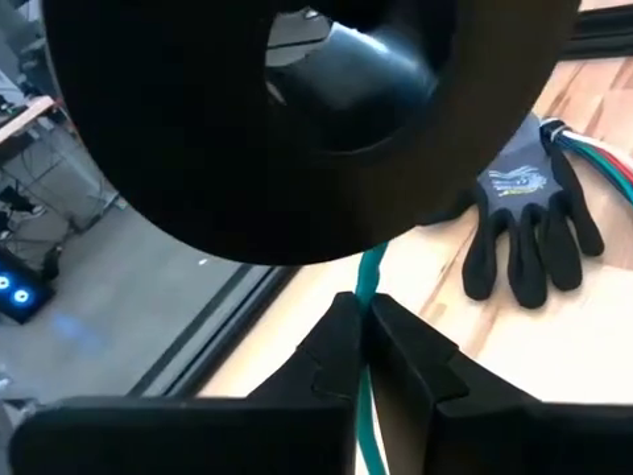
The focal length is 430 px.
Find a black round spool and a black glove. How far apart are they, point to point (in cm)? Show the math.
Black round spool: pixel (278, 184), depth: about 7.3 cm
Black glove: pixel (525, 193), depth: about 36.3 cm
Offset in the image plane: about 19.0 cm
Depth offset = 36.3 - 7.3 = 29.0 cm
Distance = sqrt(offset in the image plane^2 + depth offset^2) = sqrt(19.0^2 + 29.0^2) = 34.7 cm
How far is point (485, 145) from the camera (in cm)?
8.1
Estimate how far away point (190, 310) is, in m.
1.798
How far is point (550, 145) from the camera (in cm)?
39.2
